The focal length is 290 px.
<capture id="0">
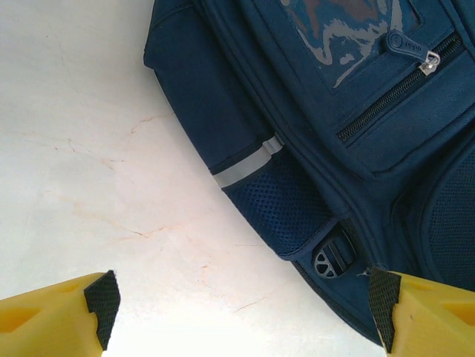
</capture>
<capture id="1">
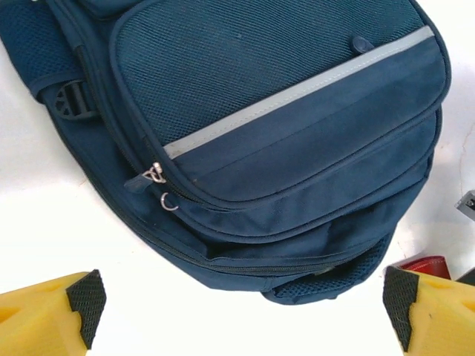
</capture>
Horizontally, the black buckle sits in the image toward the left.
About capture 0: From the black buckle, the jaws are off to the left as seen in the photo.
